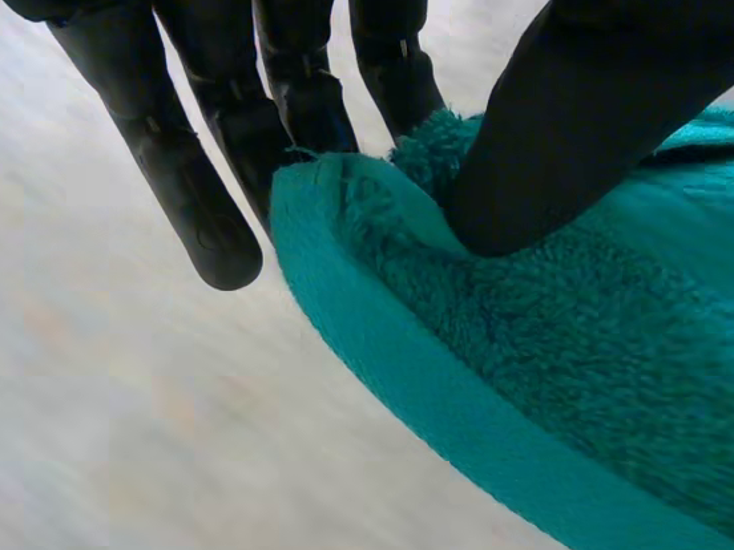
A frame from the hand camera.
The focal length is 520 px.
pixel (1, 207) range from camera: 56.2 cm.
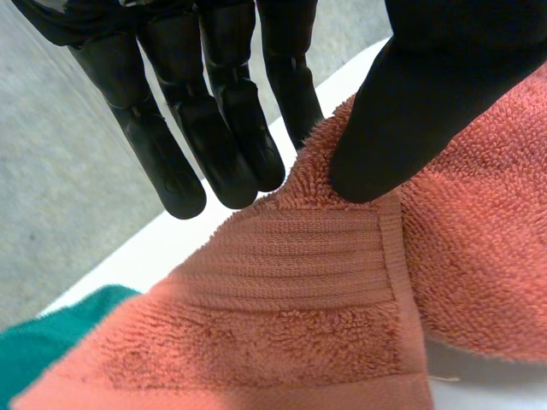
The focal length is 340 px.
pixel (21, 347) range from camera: 28.2 cm.
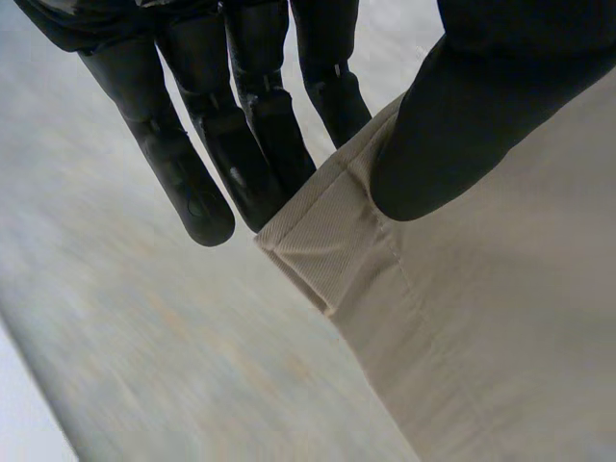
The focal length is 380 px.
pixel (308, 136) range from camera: 67.2 cm.
